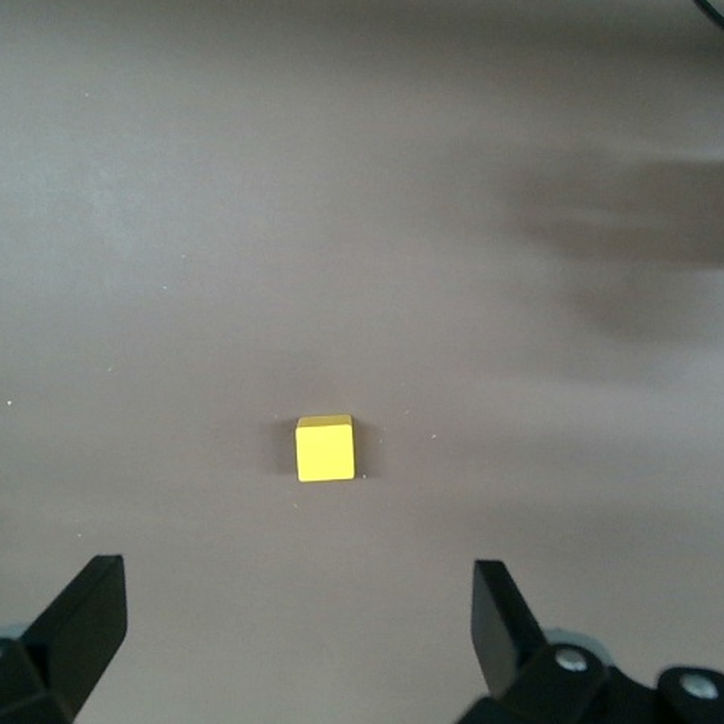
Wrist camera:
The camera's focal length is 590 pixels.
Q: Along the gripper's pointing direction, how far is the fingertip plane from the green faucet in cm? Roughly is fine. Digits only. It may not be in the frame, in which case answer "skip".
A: skip
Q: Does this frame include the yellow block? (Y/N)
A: Y.
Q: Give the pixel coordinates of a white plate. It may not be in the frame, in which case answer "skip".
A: skip
